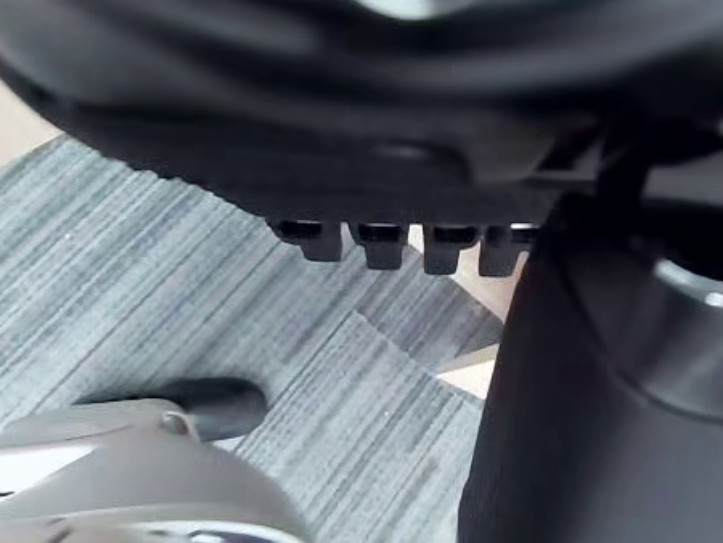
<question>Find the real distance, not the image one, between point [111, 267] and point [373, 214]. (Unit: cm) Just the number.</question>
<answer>56.3</answer>
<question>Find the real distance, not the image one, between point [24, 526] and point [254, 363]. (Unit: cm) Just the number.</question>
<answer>39.7</answer>
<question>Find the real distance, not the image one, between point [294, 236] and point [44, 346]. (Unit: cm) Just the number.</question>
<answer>54.3</answer>
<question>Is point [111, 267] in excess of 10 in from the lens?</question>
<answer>Yes.</answer>
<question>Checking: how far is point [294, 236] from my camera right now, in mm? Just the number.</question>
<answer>110</answer>
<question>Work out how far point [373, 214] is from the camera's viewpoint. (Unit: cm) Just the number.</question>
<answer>7.7</answer>
